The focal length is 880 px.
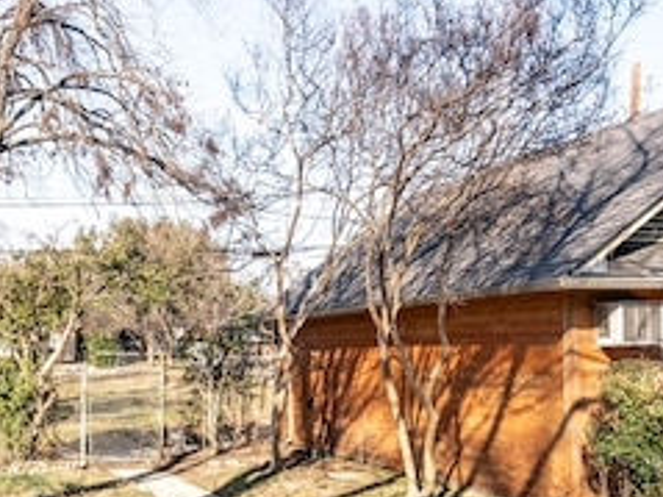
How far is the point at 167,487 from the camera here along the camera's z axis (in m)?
11.6

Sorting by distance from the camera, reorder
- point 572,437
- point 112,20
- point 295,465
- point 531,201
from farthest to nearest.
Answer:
point 112,20 > point 295,465 > point 531,201 > point 572,437

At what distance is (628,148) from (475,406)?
4.11 meters

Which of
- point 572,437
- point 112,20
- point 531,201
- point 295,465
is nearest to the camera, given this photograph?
point 572,437

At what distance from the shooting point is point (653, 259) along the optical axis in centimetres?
998

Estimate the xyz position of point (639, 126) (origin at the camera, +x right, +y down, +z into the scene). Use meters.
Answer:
(4.27, -1.66, 13.46)

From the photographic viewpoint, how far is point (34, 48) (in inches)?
775

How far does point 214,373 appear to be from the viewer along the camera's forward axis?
1452 cm

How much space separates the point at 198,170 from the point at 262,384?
457 cm

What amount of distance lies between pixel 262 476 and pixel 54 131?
424 inches

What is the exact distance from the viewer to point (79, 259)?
13060mm

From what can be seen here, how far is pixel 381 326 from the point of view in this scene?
1058cm

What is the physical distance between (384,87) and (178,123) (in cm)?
909

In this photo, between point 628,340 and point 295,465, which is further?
point 295,465

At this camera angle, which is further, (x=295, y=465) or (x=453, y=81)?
(x=295, y=465)

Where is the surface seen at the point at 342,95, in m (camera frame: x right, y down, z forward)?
(0.08, -1.73, 10.60)

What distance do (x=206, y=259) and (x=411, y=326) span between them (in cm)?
368

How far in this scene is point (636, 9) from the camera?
1005cm

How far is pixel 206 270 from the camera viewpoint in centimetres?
1420

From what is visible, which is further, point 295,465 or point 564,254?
point 295,465

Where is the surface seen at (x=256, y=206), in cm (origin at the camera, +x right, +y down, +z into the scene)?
(-111, -57, 1272)

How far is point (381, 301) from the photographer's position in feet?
36.2

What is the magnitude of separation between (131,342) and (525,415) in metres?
13.4
